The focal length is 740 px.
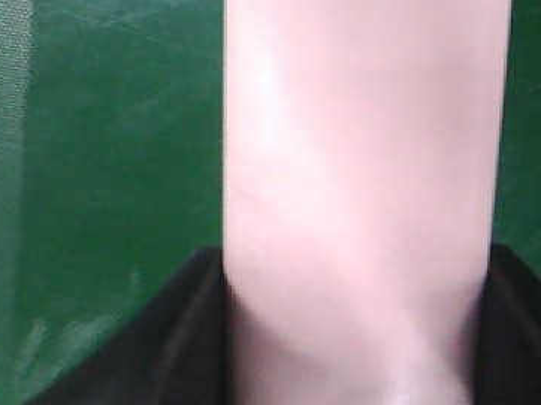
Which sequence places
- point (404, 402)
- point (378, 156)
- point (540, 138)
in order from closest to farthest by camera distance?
point (404, 402) < point (378, 156) < point (540, 138)

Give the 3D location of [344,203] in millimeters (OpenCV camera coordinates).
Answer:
(10, 0, 100)

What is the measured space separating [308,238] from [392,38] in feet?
0.10

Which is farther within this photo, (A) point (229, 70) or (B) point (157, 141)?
(B) point (157, 141)

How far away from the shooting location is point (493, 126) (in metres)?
0.10

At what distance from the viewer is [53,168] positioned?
233mm

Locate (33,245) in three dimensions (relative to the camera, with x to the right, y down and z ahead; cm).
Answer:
(-7.2, 1.3, 24.3)

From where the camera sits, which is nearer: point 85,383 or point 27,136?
point 85,383

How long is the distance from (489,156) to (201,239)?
0.14m

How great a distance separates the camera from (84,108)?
225 millimetres

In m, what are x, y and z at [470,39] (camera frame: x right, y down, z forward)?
(0.027, -0.022, 0.096)

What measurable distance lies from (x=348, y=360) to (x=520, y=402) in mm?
26

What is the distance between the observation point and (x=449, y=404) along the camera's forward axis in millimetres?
112

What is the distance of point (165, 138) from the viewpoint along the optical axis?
0.740ft

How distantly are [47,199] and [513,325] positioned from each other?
173mm

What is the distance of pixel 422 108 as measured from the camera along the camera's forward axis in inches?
3.80

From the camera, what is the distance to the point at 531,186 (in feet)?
0.72

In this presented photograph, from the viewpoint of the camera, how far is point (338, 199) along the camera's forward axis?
0.10 meters

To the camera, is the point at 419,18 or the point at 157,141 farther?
the point at 157,141

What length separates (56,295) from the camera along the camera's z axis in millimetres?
249

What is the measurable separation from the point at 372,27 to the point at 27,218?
0.566 ft

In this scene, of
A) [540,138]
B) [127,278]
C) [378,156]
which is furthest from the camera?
[127,278]
